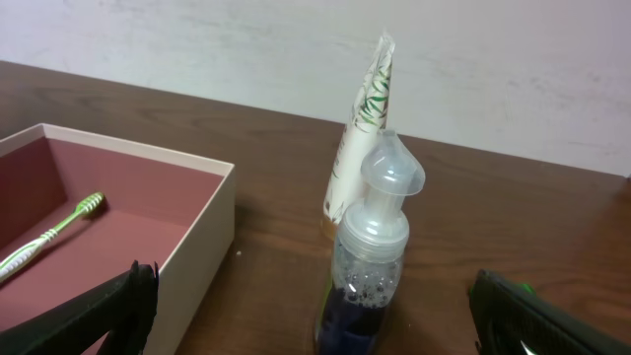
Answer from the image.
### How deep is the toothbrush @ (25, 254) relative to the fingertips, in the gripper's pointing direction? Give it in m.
0.135 metres

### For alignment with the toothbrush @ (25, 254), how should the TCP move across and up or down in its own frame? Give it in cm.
left: 23.5 centimetres, then down: 9.4 centimetres

